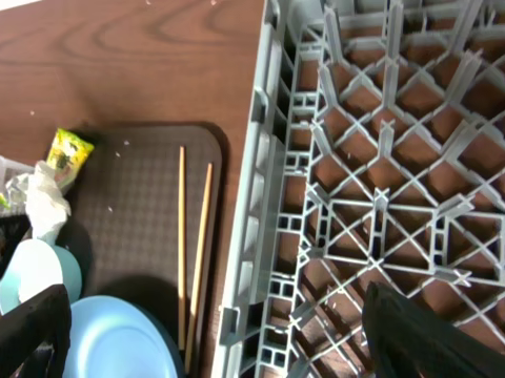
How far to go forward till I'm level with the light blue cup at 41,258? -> Approx. 12.0 in.
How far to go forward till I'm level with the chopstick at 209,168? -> Approx. 12.1 in.
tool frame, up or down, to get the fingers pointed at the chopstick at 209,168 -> You'd move down.
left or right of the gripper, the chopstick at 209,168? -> Going by the photo, left.
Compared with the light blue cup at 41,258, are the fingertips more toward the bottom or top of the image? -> The fingertips are nearer the bottom of the image than the light blue cup at 41,258.
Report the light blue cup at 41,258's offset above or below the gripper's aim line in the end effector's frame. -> It's 8.1 in down.
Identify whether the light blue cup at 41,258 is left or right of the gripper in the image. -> Left, as far as I can tell.
